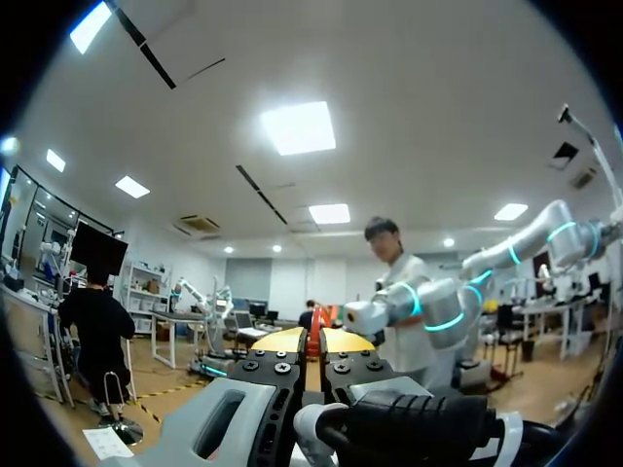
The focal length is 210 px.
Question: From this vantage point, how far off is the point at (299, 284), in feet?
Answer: 17.6 ft

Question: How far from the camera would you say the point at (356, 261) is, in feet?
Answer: 17.1 ft

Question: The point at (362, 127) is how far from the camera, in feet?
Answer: 5.6 ft

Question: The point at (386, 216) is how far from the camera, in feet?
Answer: 11.2 ft

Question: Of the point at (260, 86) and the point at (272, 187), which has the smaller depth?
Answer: the point at (260, 86)

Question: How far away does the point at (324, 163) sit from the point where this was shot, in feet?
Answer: 7.4 ft

